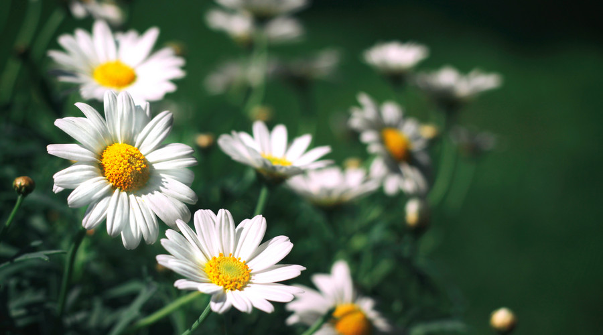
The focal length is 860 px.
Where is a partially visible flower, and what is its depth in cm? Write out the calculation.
Location: (125, 169)
Edges: (76, 104), (172, 226)
Span in pixels = √((172 − 76)² + (226 − 104)²) = 155 px
Actual span ≈ 4.7 cm
Distance = focal length × actual span / span in pixels = 860 × 4.7 / 155 = 26.1 cm
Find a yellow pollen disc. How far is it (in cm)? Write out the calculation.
Location: (124, 167)
Edges: (104, 149), (145, 184)
Span in pixels = √((145 − 104)² + (184 − 149)²) = 54 px
Actual span ≈ 1.6 cm
Distance = focal length × actual span / span in pixels = 860 × 1.6 / 54 = 25.5 cm
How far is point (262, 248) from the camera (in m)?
0.263
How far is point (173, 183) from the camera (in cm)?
26.3
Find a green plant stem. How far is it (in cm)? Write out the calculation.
Location: (69, 270)
Edges: (57, 317), (80, 228)
Span in pixels = √((80 − 57)² + (317 − 228)²) = 92 px
Actual span ≈ 2.9 cm
Distance = focal length × actual span / span in pixels = 860 × 2.9 / 92 = 27.1 cm
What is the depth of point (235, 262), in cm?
26.1
